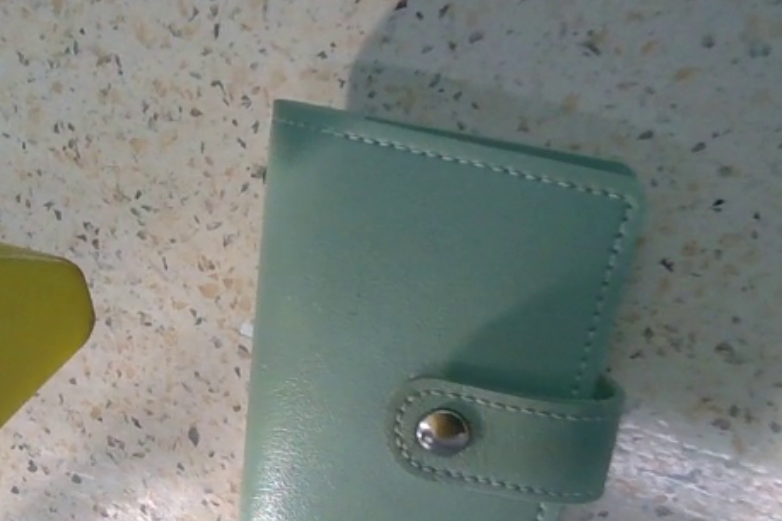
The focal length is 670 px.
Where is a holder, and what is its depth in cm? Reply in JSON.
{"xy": [439, 328], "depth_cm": 12.6}
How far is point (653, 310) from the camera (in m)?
0.134
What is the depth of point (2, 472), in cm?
20.4
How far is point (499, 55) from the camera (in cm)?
13.0
